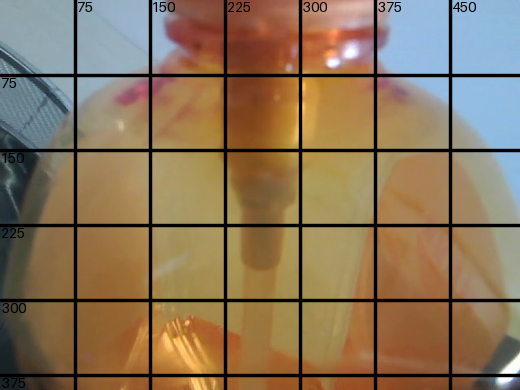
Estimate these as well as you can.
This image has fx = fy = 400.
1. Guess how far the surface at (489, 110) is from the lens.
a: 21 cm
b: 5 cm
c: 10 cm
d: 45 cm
d
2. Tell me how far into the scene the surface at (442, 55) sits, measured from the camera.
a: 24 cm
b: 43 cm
b
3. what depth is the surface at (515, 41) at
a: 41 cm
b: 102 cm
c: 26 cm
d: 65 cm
a
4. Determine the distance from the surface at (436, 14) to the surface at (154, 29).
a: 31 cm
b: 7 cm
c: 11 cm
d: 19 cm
a
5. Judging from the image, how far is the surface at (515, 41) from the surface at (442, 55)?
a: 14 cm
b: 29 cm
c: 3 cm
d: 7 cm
d
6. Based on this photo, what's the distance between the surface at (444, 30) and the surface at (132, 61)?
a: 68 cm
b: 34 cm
b
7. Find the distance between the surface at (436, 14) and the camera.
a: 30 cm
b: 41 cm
b
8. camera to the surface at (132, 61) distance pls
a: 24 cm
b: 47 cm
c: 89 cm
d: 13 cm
b
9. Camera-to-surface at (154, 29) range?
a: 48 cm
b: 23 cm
a
